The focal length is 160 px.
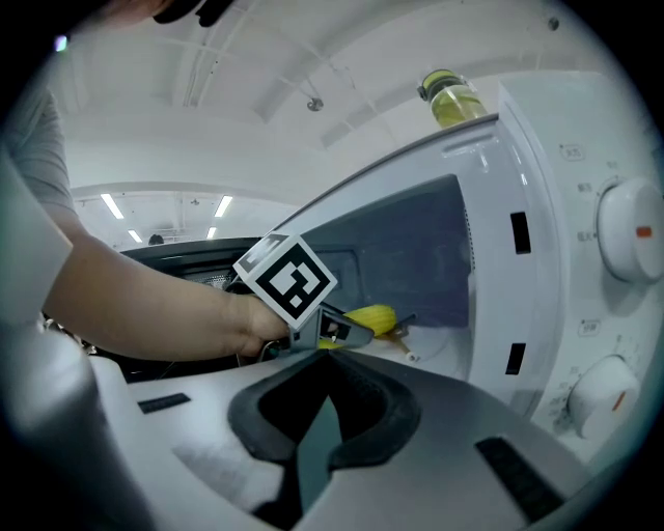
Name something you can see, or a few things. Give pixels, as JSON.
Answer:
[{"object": "control panel", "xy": [634, 228]}]

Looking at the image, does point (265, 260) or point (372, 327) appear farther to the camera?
point (372, 327)

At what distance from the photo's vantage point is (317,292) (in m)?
0.150

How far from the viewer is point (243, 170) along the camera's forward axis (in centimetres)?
185.2

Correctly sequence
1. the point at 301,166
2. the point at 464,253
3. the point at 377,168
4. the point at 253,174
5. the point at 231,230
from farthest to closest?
1. the point at 231,230
2. the point at 301,166
3. the point at 253,174
4. the point at 464,253
5. the point at 377,168

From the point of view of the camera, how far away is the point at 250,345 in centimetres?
14.7

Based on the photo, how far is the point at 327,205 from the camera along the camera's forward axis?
15.6 cm

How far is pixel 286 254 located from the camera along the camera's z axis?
13.5 cm

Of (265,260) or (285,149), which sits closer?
(265,260)

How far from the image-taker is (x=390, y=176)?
0.105 meters

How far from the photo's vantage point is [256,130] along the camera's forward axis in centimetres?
187.2

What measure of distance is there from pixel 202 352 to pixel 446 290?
405mm

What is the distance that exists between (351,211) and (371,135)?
3.773 metres

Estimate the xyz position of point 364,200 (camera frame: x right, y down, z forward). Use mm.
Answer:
(28, -58, 125)

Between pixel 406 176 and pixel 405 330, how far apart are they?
0.839ft

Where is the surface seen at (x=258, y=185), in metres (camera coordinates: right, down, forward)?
(-1.074, -1.248, 2.040)

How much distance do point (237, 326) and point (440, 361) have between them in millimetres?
233

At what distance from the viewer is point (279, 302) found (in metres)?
0.131
